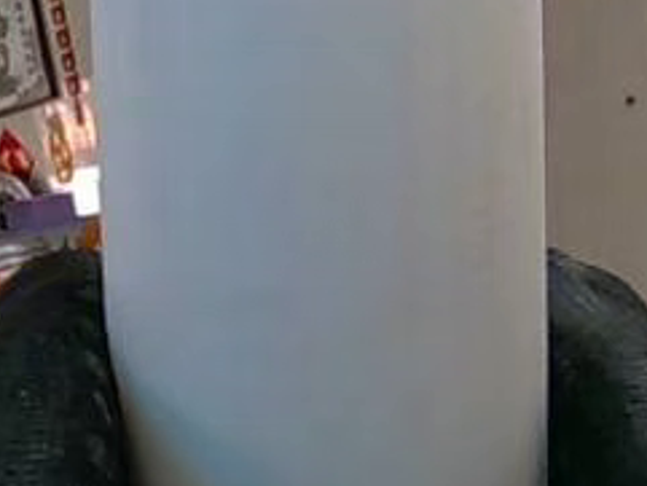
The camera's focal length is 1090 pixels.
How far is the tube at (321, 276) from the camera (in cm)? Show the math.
Physical span: about 2.9 cm
Edges: (105, 280), (542, 273)
Span in the image = sqrt((542 - 105)^2 + (280 - 273)^2) = 437 px
Depth = focal length * physical span / span in the image = 1090 * 2.9 / 437 = 7.2 cm
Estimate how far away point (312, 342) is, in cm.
6.7
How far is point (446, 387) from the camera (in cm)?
6.8
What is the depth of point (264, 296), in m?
0.067
